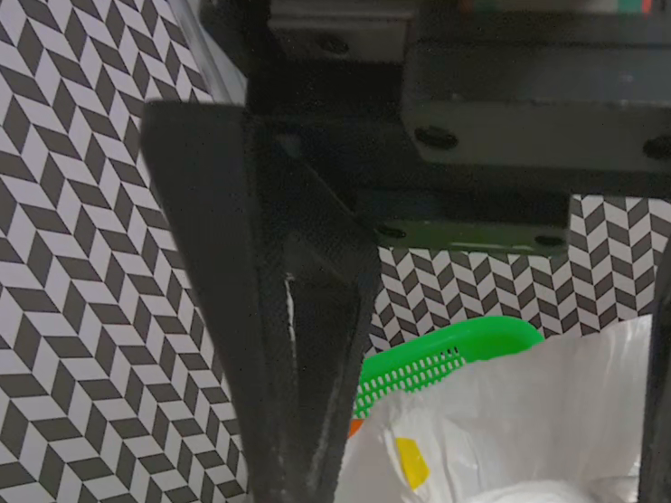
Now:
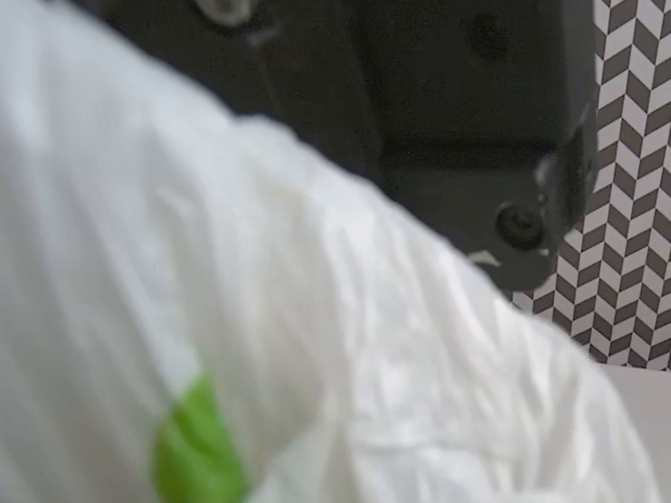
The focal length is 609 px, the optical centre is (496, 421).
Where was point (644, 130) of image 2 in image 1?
out of view
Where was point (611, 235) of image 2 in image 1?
out of view
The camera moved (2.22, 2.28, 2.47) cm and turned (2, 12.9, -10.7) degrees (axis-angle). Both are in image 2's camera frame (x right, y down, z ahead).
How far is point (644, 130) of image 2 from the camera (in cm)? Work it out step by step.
Same point in image 1: out of view, so can't triangulate
Estimated depth: about 59.7 cm
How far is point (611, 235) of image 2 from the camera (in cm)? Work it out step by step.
Same point in image 1: out of view, so can't triangulate
Estimated depth: about 65.7 cm
